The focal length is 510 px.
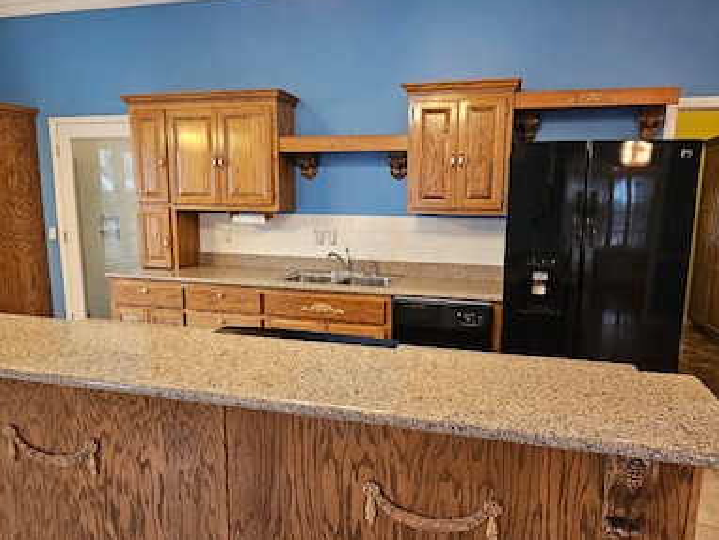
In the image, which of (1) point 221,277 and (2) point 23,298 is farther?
(2) point 23,298

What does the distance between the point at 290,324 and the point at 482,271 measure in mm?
1337

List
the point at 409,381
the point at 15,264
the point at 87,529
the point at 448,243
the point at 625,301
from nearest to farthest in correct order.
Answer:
1. the point at 409,381
2. the point at 87,529
3. the point at 625,301
4. the point at 448,243
5. the point at 15,264

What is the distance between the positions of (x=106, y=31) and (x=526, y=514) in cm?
446

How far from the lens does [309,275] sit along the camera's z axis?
375 centimetres

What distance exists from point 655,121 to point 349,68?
2.01 metres

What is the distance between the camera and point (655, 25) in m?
2.99

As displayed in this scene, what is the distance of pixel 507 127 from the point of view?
301cm

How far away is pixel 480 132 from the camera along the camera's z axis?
306cm

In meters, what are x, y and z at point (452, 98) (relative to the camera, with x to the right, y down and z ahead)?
(0.57, -1.03, 3.08)

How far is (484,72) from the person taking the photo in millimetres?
3332

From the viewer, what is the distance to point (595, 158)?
2652 mm

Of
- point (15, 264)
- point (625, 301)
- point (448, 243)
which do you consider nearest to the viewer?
point (625, 301)

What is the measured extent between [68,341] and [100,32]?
3487 millimetres

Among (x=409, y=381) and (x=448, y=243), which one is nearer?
(x=409, y=381)

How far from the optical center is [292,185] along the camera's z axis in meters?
3.81

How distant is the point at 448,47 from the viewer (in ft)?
11.1

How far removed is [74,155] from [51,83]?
570 mm

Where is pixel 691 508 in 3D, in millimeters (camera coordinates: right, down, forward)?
(667, 478, 975)

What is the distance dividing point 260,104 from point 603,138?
7.30 feet

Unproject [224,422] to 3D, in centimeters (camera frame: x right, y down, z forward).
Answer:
(-33, 38, 129)

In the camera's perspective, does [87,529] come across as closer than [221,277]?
Yes

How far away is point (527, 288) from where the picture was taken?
9.41 ft
